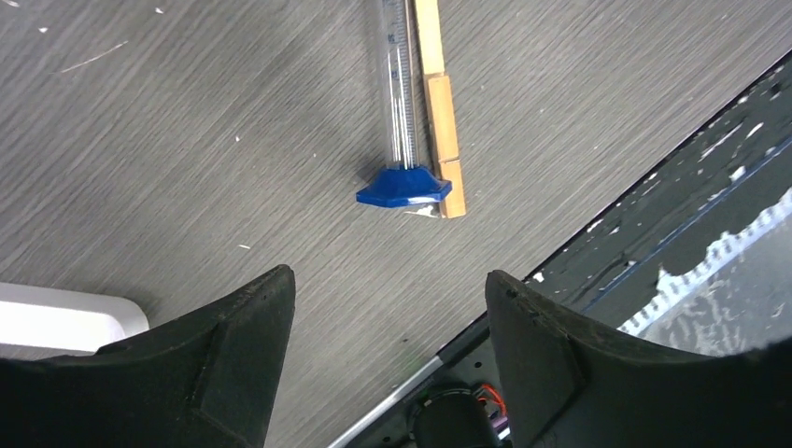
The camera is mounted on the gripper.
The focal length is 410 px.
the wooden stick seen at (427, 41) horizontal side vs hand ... Right
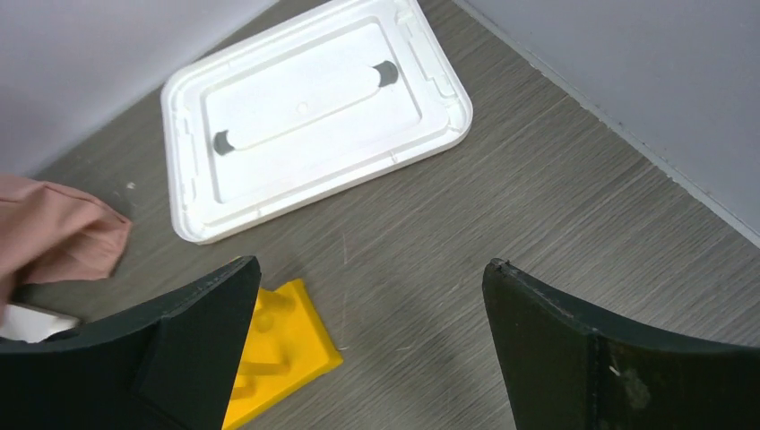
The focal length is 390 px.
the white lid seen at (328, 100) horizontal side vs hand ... Left
